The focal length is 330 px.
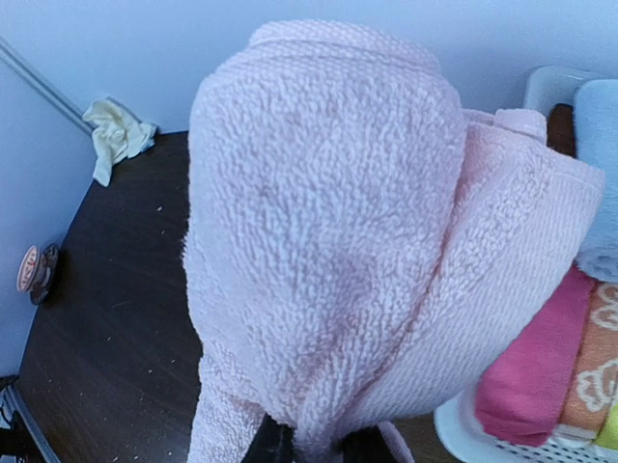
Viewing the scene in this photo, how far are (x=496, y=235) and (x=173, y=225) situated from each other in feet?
1.636

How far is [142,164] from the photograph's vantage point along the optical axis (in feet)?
2.033

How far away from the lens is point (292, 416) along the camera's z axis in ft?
0.208

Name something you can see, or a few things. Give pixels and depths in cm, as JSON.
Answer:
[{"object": "pink towel", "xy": [328, 222], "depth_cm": 5.8}]

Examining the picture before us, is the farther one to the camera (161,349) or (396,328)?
(161,349)

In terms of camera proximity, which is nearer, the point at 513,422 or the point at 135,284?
the point at 513,422

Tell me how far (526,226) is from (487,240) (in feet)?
0.036

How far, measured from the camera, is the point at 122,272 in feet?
1.608

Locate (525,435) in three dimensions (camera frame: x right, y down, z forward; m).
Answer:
(0.143, 0.139, 0.158)

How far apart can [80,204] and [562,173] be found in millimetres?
899

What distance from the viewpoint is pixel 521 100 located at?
0.298 m

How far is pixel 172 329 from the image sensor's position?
0.396 meters

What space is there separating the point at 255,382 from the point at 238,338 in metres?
0.011

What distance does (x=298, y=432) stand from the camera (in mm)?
62

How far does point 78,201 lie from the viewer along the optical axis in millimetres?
719

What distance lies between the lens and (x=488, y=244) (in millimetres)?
62

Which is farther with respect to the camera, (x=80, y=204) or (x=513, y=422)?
(x=80, y=204)

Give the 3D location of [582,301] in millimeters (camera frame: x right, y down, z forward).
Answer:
(198, 53, 180)
